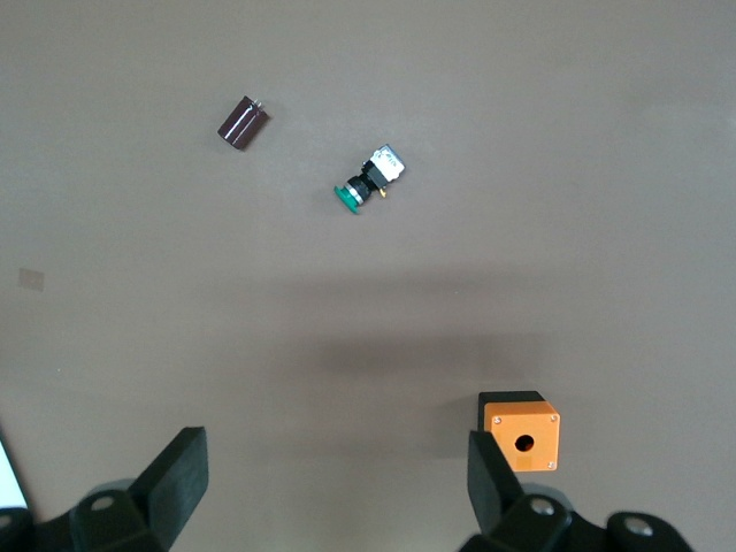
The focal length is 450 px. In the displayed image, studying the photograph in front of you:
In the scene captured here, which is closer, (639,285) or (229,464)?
(639,285)

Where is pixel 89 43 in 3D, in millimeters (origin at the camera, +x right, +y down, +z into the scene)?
(-309, -258, 483)

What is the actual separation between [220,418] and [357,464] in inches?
7.27

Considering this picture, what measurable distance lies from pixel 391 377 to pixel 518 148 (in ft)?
1.015

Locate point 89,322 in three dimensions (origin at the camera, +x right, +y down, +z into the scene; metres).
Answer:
(-0.345, 0.055, 0.540)

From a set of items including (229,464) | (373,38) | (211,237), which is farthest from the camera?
(229,464)

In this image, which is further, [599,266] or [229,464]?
[229,464]

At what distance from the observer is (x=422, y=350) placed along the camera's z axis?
0.547 metres

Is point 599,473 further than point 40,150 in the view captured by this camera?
Yes

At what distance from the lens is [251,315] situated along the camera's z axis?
53.9 centimetres

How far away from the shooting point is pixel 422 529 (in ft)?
1.940

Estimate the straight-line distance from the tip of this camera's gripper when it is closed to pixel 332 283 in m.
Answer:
0.374

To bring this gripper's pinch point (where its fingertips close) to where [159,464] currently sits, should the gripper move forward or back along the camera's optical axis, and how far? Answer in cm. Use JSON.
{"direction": "back", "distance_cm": 3.9}

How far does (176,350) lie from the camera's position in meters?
0.546

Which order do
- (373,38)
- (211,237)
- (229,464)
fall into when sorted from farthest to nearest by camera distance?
(229,464)
(211,237)
(373,38)

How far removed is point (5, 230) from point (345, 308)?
412 millimetres

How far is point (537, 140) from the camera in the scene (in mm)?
502

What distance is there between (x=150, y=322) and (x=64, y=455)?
8.65 inches

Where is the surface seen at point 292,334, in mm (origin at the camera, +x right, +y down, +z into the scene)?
(-95, 69, 543)

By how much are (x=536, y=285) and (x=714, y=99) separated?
284 mm

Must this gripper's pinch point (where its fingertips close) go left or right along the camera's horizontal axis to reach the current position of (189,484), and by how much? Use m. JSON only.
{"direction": "left", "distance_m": 0.045}

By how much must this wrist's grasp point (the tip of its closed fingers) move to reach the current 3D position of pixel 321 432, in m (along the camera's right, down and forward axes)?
(-0.052, 0.138, 0.403)

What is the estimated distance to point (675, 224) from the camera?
0.520 m

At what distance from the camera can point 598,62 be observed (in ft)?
1.601

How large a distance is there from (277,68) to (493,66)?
0.239 m

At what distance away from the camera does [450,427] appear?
0.566m

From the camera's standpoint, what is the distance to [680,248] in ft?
1.723
